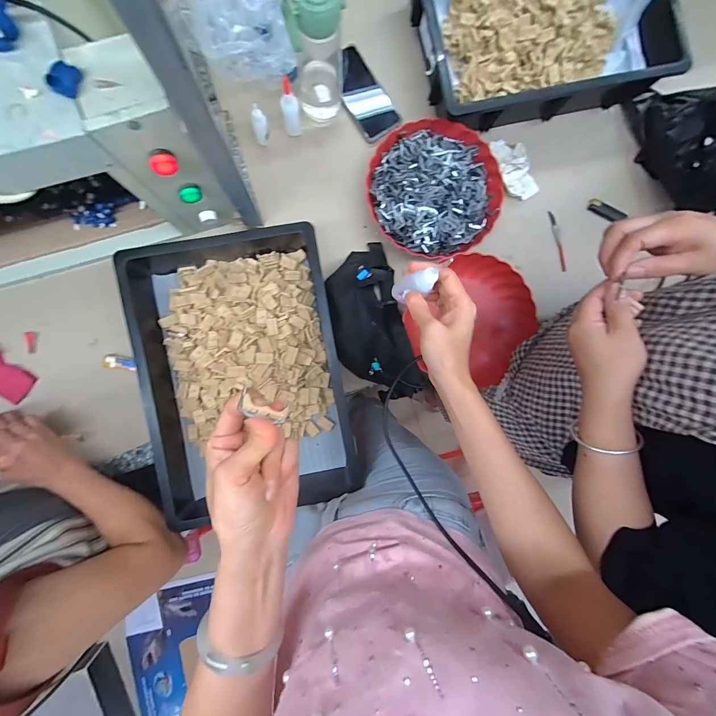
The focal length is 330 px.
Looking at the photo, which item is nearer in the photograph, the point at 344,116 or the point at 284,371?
the point at 284,371

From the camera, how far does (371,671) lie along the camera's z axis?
0.727 feet

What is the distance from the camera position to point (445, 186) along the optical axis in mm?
585

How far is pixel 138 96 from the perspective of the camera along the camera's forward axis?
0.328 m

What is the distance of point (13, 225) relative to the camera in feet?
1.894

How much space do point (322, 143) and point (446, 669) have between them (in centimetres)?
75.1

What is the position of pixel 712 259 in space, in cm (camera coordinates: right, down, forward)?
(33.1, -9.2, 30.9)

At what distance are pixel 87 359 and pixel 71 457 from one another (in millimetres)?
181

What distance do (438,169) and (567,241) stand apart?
309mm

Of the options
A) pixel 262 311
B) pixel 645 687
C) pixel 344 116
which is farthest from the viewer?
pixel 344 116

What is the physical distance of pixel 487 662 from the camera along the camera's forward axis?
0.641 feet

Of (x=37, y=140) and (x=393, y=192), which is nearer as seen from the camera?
(x=37, y=140)

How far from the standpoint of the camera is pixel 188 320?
1.846 feet

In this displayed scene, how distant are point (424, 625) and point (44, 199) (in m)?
0.809

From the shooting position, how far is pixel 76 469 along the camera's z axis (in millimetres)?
529

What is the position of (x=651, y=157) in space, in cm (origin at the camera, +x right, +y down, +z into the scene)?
(59.0, -40.4, 66.6)

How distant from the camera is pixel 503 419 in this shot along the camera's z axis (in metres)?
0.580

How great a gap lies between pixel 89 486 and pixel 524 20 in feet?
3.603

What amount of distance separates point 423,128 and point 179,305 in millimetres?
545

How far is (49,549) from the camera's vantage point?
1.471 ft

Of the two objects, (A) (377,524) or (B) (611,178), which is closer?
(A) (377,524)

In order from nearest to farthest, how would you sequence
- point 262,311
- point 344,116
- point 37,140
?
point 37,140, point 262,311, point 344,116

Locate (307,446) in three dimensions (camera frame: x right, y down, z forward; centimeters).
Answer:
(-9.6, 16.7, 62.2)
